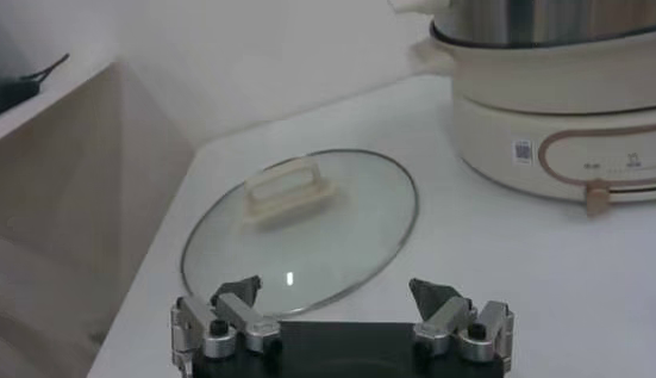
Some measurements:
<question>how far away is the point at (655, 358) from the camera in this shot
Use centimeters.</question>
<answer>I'd estimate 23.6 cm.</answer>
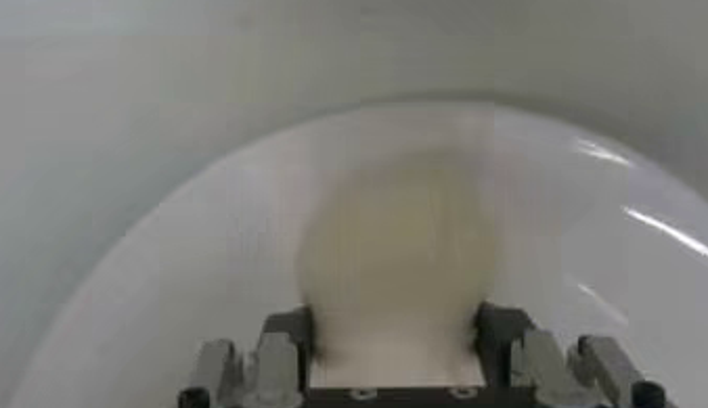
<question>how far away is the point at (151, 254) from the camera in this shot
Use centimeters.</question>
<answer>I'd estimate 24.3 cm.</answer>
